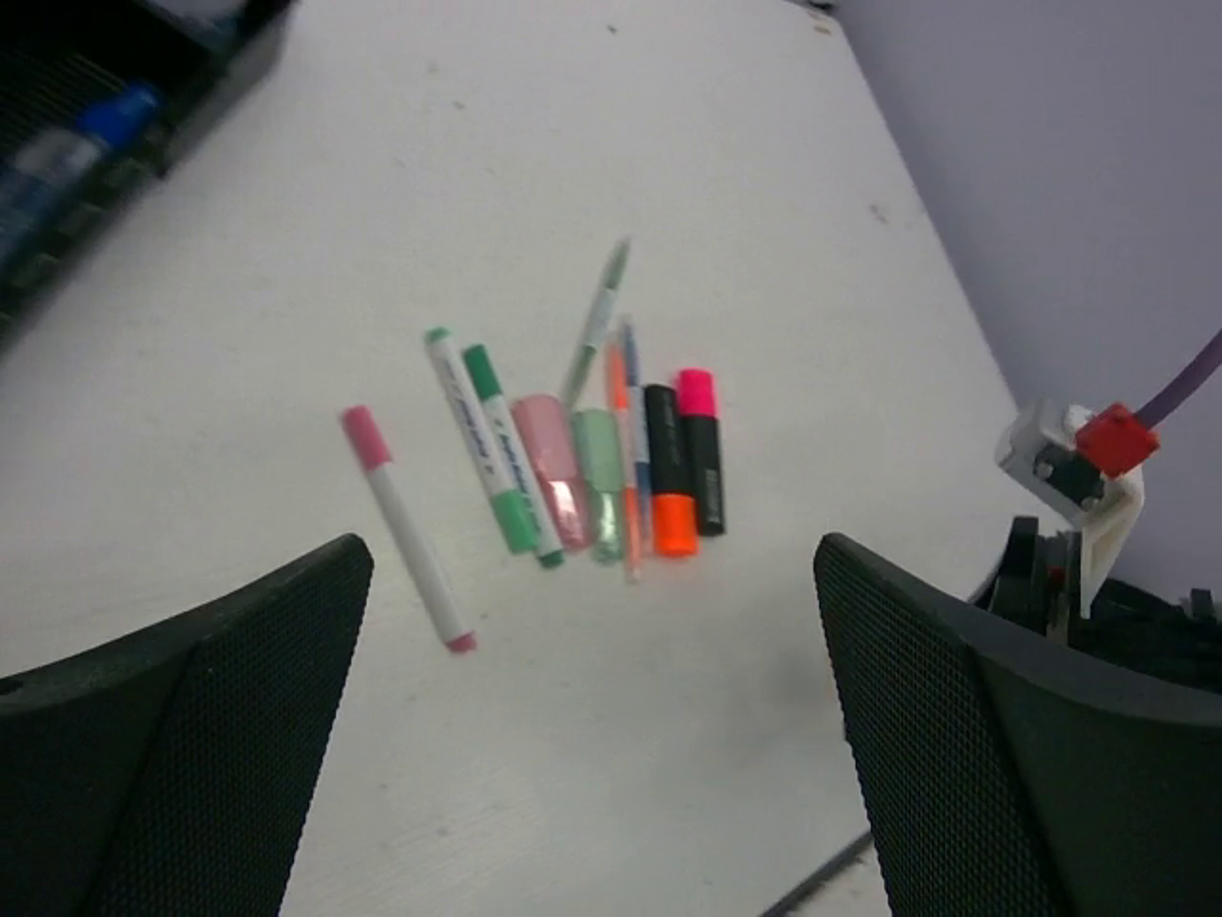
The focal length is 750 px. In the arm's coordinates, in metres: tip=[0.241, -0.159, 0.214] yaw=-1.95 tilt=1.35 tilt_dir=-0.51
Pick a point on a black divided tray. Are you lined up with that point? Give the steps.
Black divided tray: pixel (69, 52)
Going straight down, the gripper lands at: (350, 715)
Offset right in the image ≈ -0.167 m
Offset up in the image ≈ 0.262 m
Image right, in the arm's axes = (cos(yaw), sin(yaw)) = (cos(-1.95), sin(-1.95)) = (-0.370, -0.929)
Image up, in the arm's axes = (-sin(yaw), cos(yaw)) = (0.929, -0.370)
Move = offset right × image right + offset up × image up = -0.167 × (-0.370, -0.929) + 0.262 × (0.929, -0.370) = (0.305, 0.058) m
New position = tip + move = (0.241, -0.159) + (0.305, 0.058) = (0.546, -0.101) m
Length of the move = √(0.305² + 0.058²) = 0.310 m
Lined up (within 0.02 m)? 0.310 ≥ 0.02, so no
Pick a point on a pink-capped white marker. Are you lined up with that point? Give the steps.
Pink-capped white marker: pixel (363, 430)
Going straight down, the gripper lands at: (350, 715)
Offset right in the image ≈ -0.016 m
Offset up in the image ≈ 0.122 m
Image right, in the arm's axes = (cos(yaw), sin(yaw)) = (cos(-1.95), sin(-1.95)) = (-0.370, -0.929)
Image up, in the arm's axes = (-sin(yaw), cos(yaw)) = (0.929, -0.370)
Move = offset right × image right + offset up × image up = -0.016 × (-0.370, -0.929) + 0.122 × (0.929, -0.370) = (0.119, -0.030) m
New position = tip + move = (0.241, -0.159) + (0.119, -0.030) = (0.360, -0.189) m
Length of the move = √(0.119² + (-0.030)²) = 0.123 m
Lined up (within 0.02 m)? 0.123 ≥ 0.02, so no
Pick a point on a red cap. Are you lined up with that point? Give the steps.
Red cap: pixel (694, 383)
Going straight down, the gripper lands at: (350, 715)
Offset right in the image ≈ 0.174 m
Offset up in the image ≈ 0.209 m
Image right, in the arm's axes = (cos(yaw), sin(yaw)) = (cos(-1.95), sin(-1.95)) = (-0.370, -0.929)
Image up, in the arm's axes = (-sin(yaw), cos(yaw)) = (0.929, -0.370)
Move = offset right × image right + offset up × image up = 0.174 × (-0.370, -0.929) + 0.209 × (0.929, -0.370) = (0.130, -0.239) m
New position = tip + move = (0.241, -0.159) + (0.130, -0.239) = (0.371, -0.398) m
Length of the move = √(0.130² + (-0.239)²) = 0.272 m
Lined up (within 0.02 m)? 0.272 ≥ 0.02, so no
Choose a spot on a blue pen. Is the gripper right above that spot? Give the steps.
Blue pen: pixel (625, 325)
Going straight down, the gripper lands at: (350, 715)
Offset right in the image ≈ 0.130 m
Offset up in the image ≈ 0.242 m
Image right, in the arm's axes = (cos(yaw), sin(yaw)) = (cos(-1.95), sin(-1.95)) = (-0.370, -0.929)
Image up, in the arm's axes = (-sin(yaw), cos(yaw)) = (0.929, -0.370)
Move = offset right × image right + offset up × image up = 0.130 × (-0.370, -0.929) + 0.242 × (0.929, -0.370) = (0.177, -0.210) m
New position = tip + move = (0.241, -0.159) + (0.177, -0.210) = (0.418, -0.369) m
Length of the move = √(0.177² + (-0.210)²) = 0.275 m
Lined up (within 0.02 m)? 0.275 ≥ 0.02, so no
